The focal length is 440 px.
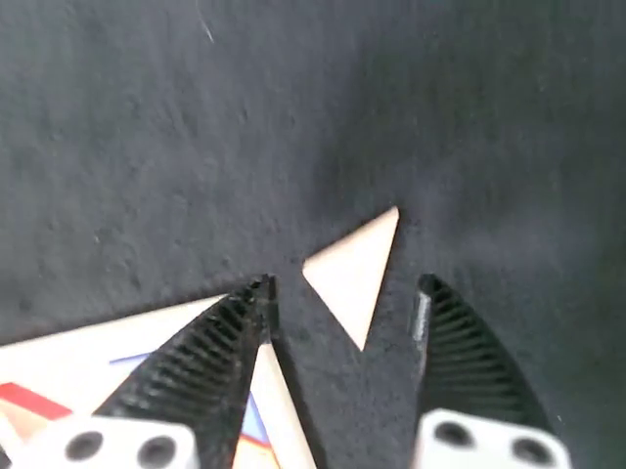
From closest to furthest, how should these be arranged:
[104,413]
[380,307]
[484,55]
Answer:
[104,413], [484,55], [380,307]

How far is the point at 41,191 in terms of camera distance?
5.52 inches

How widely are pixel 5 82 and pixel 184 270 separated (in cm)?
7.6

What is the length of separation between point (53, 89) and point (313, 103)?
0.250 feet

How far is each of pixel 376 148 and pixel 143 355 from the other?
0.108 m

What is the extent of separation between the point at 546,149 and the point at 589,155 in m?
0.013

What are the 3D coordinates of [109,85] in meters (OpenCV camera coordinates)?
(-0.062, -0.043, 0.128)

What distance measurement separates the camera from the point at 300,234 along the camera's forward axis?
14.0cm

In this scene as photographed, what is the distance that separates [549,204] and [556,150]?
1.6cm

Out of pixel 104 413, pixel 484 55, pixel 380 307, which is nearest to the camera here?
pixel 104 413

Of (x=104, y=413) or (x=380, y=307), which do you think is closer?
(x=104, y=413)

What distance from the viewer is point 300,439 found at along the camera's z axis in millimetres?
169

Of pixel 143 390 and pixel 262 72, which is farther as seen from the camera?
pixel 262 72

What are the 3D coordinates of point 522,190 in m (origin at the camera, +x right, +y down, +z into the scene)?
(0.060, -0.013, 0.132)

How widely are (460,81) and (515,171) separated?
0.031m

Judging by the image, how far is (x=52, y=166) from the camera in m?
0.137

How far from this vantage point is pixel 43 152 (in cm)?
13.6

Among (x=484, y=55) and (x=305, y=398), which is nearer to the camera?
(x=484, y=55)

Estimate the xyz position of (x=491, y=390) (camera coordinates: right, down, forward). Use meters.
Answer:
(0.033, 0.031, 0.088)

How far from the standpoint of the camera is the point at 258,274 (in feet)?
0.480

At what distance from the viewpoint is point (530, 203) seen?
133 millimetres

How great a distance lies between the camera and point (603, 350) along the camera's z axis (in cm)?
15.0

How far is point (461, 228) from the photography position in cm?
13.7
